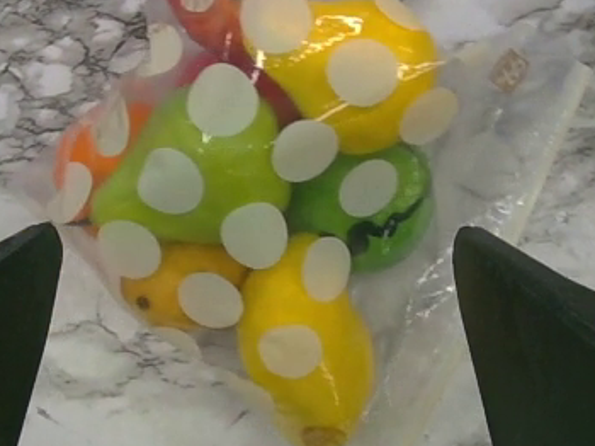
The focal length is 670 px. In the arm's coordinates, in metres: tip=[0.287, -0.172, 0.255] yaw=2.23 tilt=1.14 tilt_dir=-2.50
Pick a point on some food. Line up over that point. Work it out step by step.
Food: pixel (305, 339)
Going straight down, the gripper lands at: (258, 286)
Error right in the image ~ 0.021 m
Error up in the image ~ -0.022 m
Image right, in the arm's axes = (cos(yaw), sin(yaw)) = (cos(2.23), sin(2.23)) = (-0.612, 0.790)
Image up, in the arm's axes = (-sin(yaw), cos(yaw)) = (-0.790, -0.612)
Move = error right * image right + error up * image up = 0.021 * (-0.612, 0.790) + (-0.022) * (-0.790, -0.612) = (0.005, 0.030) m
Target = tip + move = (0.287, -0.172) + (0.005, 0.030) = (0.292, -0.142) m
Distance to move = sqrt(0.005**2 + 0.030**2) = 0.030 m
Lined up before moving (within 0.02 m)? 0.030 >= 0.02, so no
